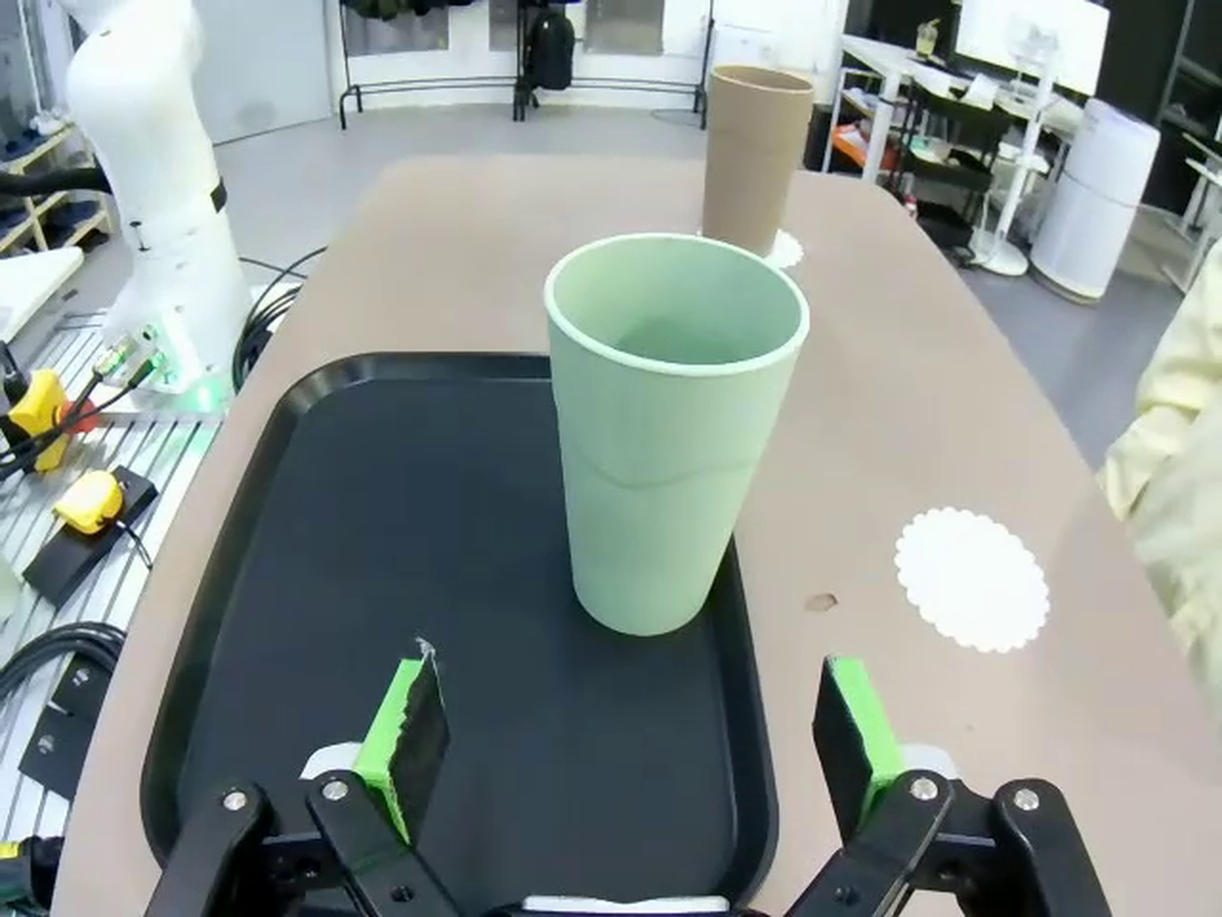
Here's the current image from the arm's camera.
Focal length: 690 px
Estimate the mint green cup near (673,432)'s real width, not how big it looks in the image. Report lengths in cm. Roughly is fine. about 7 cm
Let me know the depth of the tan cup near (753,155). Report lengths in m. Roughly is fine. about 0.50 m
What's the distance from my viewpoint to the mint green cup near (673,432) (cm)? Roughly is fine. about 21 cm
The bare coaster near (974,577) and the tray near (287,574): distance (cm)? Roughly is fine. about 36 cm
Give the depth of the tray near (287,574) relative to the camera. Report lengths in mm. about 321 mm
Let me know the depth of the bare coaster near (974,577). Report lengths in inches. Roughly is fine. about 14 in
